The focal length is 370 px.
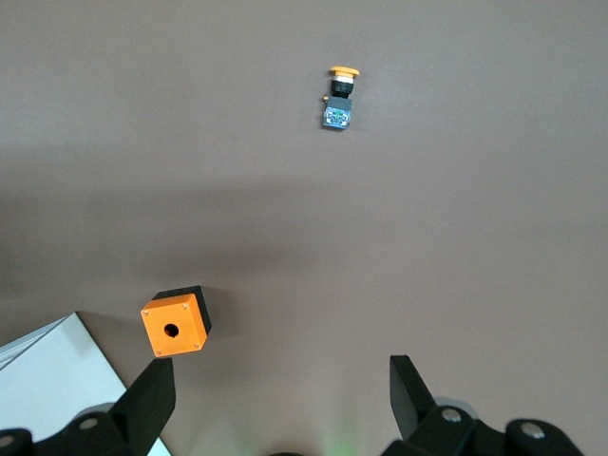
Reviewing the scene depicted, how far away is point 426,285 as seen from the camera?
577 millimetres

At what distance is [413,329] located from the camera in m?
0.597

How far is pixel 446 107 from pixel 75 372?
65.7 cm

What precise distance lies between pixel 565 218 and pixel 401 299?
27.4 cm

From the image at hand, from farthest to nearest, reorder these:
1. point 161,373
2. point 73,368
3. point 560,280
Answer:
1. point 560,280
2. point 73,368
3. point 161,373

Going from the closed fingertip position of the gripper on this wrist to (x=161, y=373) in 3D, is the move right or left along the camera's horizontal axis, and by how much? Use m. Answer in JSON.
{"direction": "left", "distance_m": 0.043}

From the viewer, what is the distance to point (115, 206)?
548 millimetres

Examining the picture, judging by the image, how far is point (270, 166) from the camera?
1.747ft

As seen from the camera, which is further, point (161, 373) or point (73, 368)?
point (73, 368)

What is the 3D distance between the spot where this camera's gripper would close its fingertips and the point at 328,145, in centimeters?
40.5

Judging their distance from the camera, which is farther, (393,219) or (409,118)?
(393,219)

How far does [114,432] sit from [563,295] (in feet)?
2.198

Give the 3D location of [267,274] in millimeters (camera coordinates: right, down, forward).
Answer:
(-60, 69, 574)

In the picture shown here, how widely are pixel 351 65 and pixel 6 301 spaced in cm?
64.7

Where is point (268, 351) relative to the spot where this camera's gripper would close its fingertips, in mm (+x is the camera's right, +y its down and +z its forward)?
(-52, 143, 445)

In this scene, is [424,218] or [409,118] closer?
[409,118]

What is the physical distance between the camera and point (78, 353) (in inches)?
21.86

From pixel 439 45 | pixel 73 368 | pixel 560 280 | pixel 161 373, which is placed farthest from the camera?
pixel 560 280

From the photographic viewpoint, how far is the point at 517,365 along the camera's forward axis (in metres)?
0.613

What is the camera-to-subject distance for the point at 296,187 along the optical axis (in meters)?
0.540

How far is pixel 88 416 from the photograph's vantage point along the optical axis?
10.5 centimetres

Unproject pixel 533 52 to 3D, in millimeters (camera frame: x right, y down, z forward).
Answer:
(307, -239, 491)

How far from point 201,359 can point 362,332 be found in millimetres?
271

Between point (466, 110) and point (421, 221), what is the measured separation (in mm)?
168

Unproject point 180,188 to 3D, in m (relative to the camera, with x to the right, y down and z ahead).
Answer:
(-0.186, -0.060, 0.540)

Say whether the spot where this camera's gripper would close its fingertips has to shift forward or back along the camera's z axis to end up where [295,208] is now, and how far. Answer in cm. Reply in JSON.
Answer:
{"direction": "forward", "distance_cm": 38.4}

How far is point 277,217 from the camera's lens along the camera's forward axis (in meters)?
0.551
